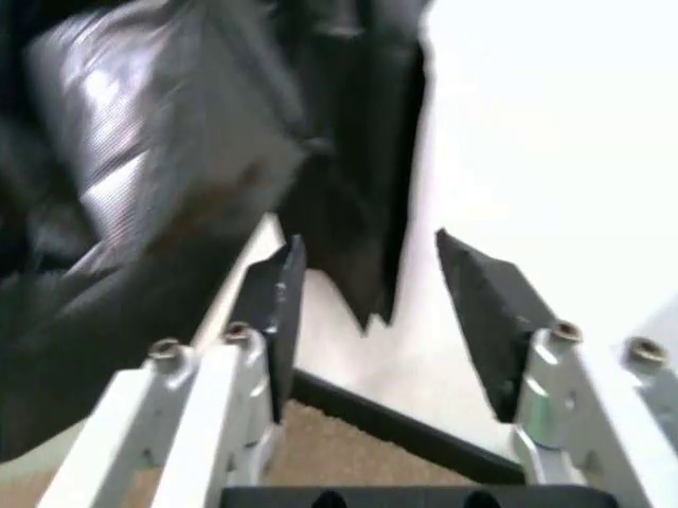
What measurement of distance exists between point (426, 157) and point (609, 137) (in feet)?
0.617

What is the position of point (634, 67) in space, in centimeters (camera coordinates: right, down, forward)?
(29.5, -14.0, 32.9)

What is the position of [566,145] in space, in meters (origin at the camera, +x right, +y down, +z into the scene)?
(0.254, -0.091, 0.367)

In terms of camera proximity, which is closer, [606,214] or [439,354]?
[606,214]

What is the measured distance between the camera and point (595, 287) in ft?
1.331

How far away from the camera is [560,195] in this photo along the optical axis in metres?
0.384

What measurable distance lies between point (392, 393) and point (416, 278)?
0.534ft

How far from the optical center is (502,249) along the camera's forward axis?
42.2cm

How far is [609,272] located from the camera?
0.396m

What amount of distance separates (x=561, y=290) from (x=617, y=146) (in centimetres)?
13.6

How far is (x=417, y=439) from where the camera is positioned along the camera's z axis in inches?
22.10

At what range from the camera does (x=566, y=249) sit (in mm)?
401

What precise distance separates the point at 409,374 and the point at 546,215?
0.830 ft

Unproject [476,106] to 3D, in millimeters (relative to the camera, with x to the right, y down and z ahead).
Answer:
(160, -127, 380)

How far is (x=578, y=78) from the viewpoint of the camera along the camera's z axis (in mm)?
345

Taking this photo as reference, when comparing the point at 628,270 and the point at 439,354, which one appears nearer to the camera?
the point at 628,270

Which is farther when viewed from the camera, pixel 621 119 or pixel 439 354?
pixel 439 354

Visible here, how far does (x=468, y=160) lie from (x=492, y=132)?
3.3 centimetres

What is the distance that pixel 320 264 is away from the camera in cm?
45.4

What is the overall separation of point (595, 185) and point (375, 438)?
1.384 ft

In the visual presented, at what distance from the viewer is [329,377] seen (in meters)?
0.575
